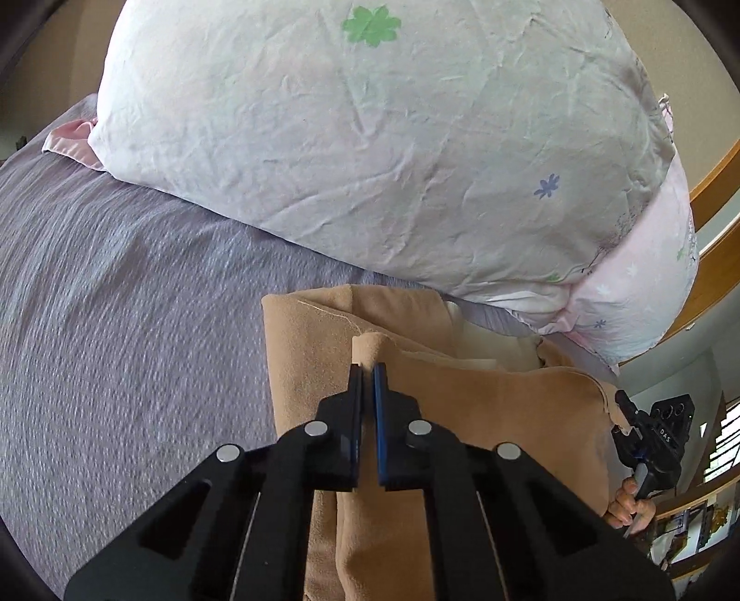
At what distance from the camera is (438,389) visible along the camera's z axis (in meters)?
0.148

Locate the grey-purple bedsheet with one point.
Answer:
[116, 301]

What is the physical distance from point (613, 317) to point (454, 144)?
1.381 feet

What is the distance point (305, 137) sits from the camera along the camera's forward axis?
0.115 meters

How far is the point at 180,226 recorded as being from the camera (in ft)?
0.467

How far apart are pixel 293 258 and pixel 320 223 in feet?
0.116

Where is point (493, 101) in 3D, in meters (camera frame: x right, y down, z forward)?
(0.062, -0.100, 0.106)

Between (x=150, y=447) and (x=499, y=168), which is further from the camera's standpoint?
(x=499, y=168)

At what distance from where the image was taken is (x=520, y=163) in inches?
5.23

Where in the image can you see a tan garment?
(486, 416)

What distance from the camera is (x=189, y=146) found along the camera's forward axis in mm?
113

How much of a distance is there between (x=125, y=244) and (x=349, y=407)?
153 millimetres

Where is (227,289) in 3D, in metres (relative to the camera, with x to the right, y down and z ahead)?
(-0.079, -0.007, 0.147)

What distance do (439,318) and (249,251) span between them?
14.5cm

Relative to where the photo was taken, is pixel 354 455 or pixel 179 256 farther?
pixel 179 256

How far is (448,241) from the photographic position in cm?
17.5

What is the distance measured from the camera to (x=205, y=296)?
0.449 ft

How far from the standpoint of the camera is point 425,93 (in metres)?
0.103

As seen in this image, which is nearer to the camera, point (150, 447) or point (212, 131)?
point (150, 447)

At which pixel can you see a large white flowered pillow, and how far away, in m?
[393,148], 0.122 m
